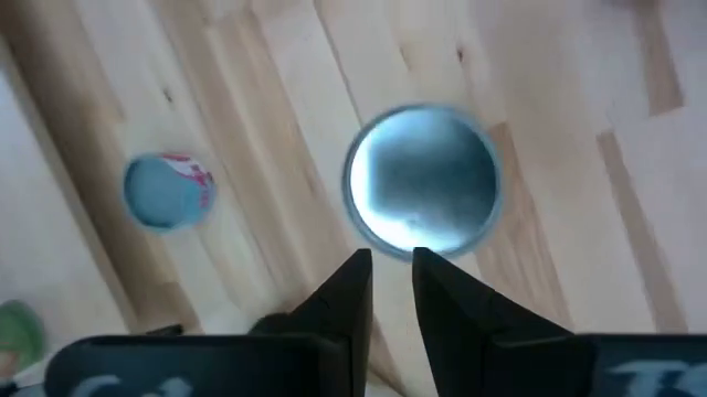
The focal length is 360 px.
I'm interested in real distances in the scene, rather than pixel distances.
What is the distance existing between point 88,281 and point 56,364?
33.9 cm

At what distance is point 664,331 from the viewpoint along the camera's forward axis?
22.7cm

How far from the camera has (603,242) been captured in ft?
0.740

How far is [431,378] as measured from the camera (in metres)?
0.284

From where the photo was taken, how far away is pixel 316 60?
0.829 ft

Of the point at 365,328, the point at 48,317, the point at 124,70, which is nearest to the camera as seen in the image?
the point at 365,328

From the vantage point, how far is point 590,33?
0.204 metres

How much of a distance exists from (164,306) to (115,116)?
0.184 m

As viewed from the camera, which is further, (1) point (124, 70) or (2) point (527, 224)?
(1) point (124, 70)

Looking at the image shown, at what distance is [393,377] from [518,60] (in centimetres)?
25.3

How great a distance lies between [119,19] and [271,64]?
14.4cm

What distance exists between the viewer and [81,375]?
36mm

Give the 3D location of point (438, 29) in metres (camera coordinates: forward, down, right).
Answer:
(0.226, -0.110, 0.052)

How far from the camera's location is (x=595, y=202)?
22.2 cm

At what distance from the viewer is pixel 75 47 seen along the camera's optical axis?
1.023ft

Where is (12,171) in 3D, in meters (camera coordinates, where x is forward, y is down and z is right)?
(0.301, -0.026, -0.293)

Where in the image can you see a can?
[423,180]

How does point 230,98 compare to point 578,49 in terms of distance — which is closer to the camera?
point 578,49
